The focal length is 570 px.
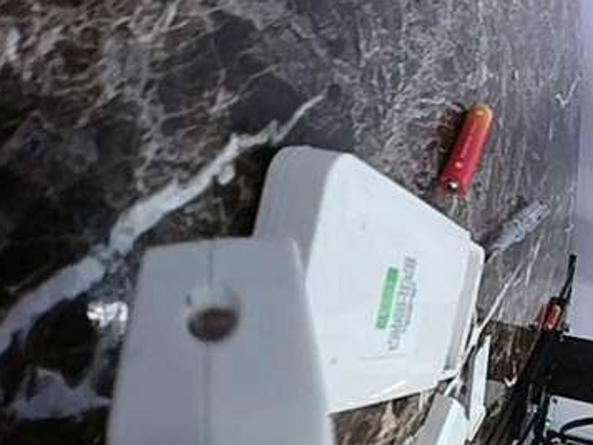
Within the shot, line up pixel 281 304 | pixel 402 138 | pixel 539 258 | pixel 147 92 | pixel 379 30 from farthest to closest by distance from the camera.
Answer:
pixel 539 258
pixel 402 138
pixel 379 30
pixel 147 92
pixel 281 304

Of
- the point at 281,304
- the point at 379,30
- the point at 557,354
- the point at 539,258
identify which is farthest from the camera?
the point at 557,354

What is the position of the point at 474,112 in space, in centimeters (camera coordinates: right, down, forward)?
(7.1, -4.3, 21.6)

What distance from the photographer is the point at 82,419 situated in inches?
3.35

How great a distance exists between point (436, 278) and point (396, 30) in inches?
2.88

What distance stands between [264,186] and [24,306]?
0.053 meters

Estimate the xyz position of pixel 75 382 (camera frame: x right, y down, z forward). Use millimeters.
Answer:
(-35, 26, 83)

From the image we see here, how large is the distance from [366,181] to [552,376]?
48.4 cm

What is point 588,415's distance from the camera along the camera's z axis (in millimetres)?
721

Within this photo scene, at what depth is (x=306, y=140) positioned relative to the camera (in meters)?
0.128

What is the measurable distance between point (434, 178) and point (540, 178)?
0.230 metres

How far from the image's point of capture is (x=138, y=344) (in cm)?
5.9

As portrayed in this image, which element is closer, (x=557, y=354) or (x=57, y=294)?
(x=57, y=294)

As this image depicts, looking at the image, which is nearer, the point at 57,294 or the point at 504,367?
the point at 57,294

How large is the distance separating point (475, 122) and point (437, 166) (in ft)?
0.096

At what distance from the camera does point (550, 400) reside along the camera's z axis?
1.828 feet

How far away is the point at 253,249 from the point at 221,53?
1.82 inches

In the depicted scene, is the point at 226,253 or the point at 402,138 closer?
the point at 226,253

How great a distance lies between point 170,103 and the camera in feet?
0.303

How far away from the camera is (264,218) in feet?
0.362

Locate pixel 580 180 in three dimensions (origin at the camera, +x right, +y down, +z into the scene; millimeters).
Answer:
(358, -51, 658)

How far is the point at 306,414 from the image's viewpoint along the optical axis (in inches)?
2.17

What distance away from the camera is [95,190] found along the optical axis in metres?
0.082
